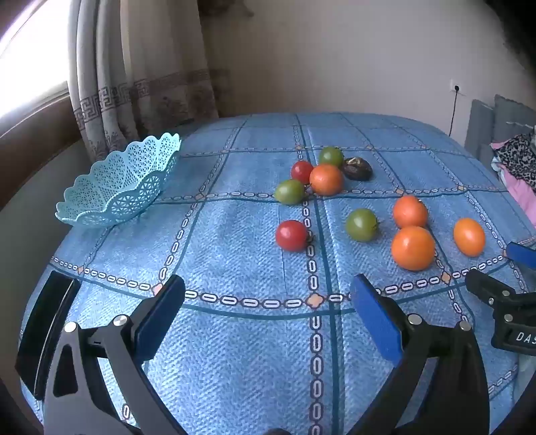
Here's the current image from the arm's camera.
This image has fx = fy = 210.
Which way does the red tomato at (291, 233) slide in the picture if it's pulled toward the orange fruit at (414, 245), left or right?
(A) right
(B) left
A
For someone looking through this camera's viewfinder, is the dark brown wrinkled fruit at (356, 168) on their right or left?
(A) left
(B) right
B
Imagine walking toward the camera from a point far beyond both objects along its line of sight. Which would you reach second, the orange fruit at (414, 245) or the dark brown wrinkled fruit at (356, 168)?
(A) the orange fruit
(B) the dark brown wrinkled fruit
A
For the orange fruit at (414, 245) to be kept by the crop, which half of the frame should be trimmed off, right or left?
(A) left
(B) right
A
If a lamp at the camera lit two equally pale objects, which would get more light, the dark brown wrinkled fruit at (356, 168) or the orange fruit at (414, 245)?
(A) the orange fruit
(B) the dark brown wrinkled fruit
A
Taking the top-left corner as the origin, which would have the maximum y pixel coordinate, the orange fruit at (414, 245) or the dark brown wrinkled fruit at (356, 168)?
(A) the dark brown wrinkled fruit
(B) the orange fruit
B
